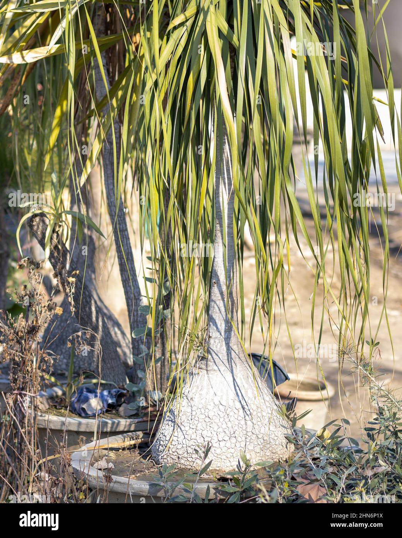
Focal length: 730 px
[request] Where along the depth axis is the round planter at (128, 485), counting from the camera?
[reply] 6.2 feet.
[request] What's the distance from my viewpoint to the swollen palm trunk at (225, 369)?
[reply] 6.7 feet.
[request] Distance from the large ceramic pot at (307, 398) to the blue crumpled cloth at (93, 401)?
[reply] 2.7 feet.
